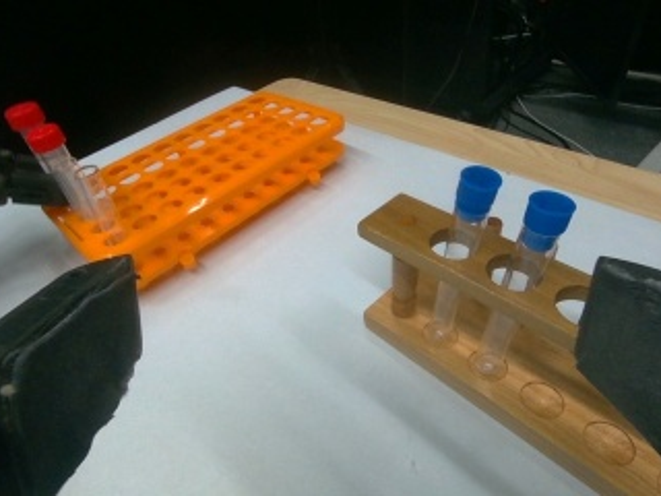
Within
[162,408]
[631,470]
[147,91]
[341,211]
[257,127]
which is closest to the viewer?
[631,470]

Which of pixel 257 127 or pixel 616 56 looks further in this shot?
pixel 616 56

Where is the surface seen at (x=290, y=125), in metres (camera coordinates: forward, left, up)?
(0.410, 0.037, 0.113)

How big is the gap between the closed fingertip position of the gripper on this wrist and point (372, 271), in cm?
21.1

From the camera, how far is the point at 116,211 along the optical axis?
30.4cm

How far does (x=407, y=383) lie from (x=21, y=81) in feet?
3.328

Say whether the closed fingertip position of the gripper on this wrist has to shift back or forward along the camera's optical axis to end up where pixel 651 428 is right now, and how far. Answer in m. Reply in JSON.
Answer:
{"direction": "back", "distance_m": 0.038}

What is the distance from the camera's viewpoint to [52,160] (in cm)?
28.4

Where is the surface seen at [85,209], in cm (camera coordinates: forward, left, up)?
(30.9, 17.3, 2.7)

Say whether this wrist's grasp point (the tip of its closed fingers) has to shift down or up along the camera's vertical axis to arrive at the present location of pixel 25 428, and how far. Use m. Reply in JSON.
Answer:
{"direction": "down", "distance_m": 0.017}

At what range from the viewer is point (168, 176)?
368mm

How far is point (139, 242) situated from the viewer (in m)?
0.299

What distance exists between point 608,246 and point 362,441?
0.219 m

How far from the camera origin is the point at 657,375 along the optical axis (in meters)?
0.072

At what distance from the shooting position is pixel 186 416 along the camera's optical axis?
9.86 inches

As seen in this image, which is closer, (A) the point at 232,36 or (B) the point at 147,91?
(B) the point at 147,91

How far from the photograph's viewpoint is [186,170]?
0.362 metres

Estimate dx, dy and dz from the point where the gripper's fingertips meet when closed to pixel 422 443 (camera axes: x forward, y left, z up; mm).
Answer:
(115, -42, -92)

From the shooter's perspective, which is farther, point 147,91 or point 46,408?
point 147,91

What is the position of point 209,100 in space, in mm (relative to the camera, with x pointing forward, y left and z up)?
(592, 162, 198)

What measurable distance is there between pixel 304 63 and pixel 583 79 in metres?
1.020

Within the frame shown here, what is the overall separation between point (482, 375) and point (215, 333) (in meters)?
0.165

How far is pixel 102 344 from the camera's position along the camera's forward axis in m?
0.073

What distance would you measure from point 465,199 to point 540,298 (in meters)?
0.049

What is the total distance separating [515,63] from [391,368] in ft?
5.863

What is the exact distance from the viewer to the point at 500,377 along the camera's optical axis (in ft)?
0.768

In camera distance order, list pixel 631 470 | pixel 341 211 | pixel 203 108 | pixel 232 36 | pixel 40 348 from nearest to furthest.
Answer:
1. pixel 40 348
2. pixel 631 470
3. pixel 341 211
4. pixel 203 108
5. pixel 232 36
